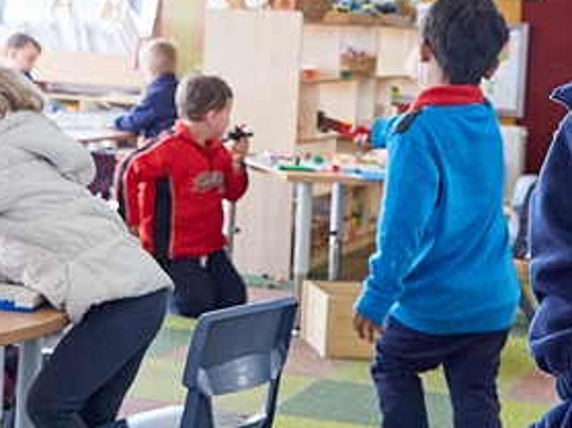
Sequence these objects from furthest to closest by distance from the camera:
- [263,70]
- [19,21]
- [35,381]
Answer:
[19,21] > [263,70] > [35,381]

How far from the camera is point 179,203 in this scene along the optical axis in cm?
578

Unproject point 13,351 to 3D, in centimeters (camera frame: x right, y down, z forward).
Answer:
(-74, 37, 423)

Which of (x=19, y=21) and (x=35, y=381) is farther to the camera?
(x=19, y=21)

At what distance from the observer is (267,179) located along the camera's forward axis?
750 cm

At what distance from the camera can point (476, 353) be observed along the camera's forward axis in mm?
3679

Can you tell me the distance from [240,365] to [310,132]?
454 cm

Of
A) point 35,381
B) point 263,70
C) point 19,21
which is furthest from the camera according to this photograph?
point 19,21

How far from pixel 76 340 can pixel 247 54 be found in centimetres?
432

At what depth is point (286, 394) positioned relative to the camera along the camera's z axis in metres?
5.26

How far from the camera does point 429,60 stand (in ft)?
12.5

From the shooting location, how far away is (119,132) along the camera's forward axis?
768cm

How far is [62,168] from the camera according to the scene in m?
3.34

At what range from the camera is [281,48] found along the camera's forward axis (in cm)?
740

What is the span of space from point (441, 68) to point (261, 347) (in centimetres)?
92

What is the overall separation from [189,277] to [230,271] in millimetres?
187

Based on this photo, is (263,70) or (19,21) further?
(19,21)

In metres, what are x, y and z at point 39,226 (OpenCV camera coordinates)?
(-0.52, 0.03, 3.29)

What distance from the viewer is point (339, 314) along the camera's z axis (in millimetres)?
5864

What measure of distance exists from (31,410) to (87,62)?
21.1ft

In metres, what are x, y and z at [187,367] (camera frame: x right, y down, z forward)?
(-0.20, 0.30, 3.09)

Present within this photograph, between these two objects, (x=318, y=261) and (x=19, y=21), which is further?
(x=19, y=21)

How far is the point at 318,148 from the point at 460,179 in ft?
13.6
